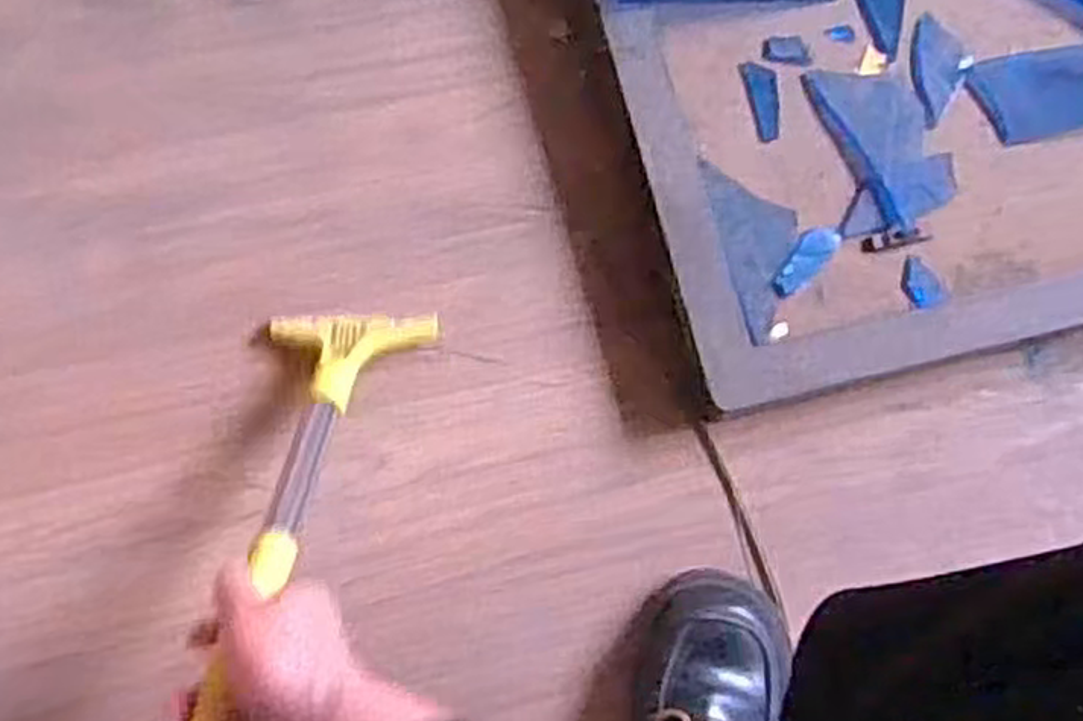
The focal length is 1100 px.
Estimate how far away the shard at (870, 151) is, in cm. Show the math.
Endpoints: (846, 73), (904, 233)
Actual span ≈ 11.4 cm
Apparent span = √((904 - 846)² + (233 - 73)²) = 170 px
Distance = focal length × actual span / apparent span = 1100 × 11.4 / 170 = 73.8 cm
